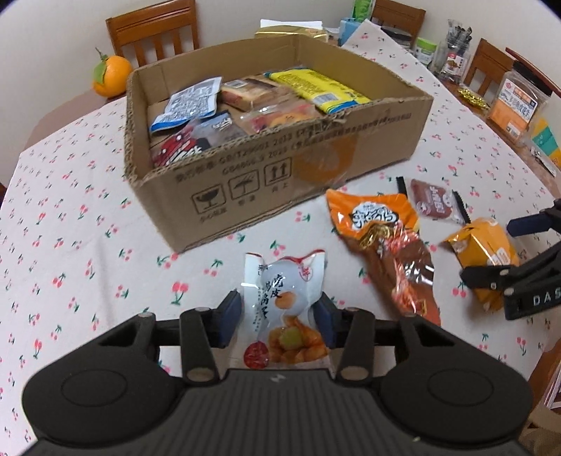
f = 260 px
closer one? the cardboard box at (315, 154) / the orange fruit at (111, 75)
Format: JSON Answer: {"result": "cardboard box"}
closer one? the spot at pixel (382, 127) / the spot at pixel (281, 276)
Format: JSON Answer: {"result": "spot at pixel (281, 276)"}
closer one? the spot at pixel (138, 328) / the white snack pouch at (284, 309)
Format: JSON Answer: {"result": "spot at pixel (138, 328)"}
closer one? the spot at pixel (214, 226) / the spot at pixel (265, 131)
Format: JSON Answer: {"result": "spot at pixel (265, 131)"}
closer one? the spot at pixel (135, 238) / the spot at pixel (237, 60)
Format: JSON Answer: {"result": "spot at pixel (135, 238)"}
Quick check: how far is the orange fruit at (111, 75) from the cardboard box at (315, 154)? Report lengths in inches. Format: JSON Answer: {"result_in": 15.7}
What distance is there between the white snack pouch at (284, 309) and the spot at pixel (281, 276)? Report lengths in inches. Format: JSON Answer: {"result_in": 0.7}
